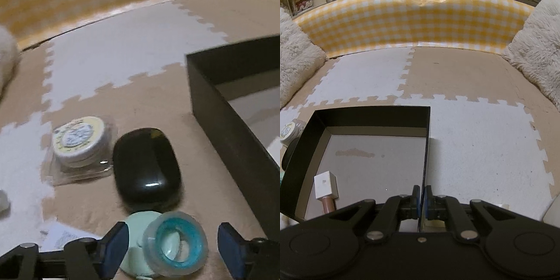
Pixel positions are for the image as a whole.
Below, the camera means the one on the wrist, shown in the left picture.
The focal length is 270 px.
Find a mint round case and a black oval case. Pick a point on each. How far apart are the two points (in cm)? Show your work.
Mint round case: pixel (138, 245), depth ≈ 17.9 cm
Black oval case: pixel (146, 171), depth ≈ 20.1 cm
Difference in the image plane ≈ 5.1 cm
Depth difference = 20.1 - 17.9 = 2.2 cm
Distance = √(difference in the image plane² + depth difference²) = √(5.1² + 2.2²) = 5.6 cm
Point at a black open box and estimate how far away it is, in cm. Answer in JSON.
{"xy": [242, 155], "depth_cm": 18.0}
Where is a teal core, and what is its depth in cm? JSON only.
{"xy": [179, 241], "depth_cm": 17.8}
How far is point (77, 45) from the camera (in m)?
0.45
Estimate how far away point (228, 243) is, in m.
0.12
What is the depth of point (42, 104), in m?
0.33
